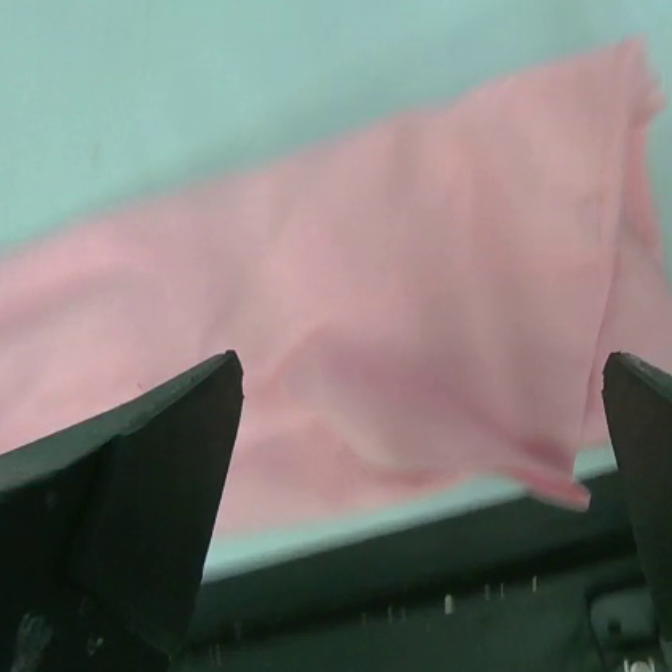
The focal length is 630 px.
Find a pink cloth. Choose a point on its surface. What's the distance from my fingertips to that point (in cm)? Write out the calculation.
Where the fingertips would meet: pixel (422, 372), depth ≈ 14.9 cm
Pink cloth: pixel (425, 288), depth ≈ 30.8 cm
Forward = object depth - fingertip depth = 30.8 - 14.9 = 15.9 cm
Right of the fingertips ≈ 0.0 cm
Down from the fingertips ≈ -2.3 cm
Total distance = √(forward² + right² + down²) = √(15.9² + 0.0² + (-2.3)²) = 16.1 cm
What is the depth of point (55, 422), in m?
0.345
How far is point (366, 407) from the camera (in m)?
0.308
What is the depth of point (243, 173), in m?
0.334
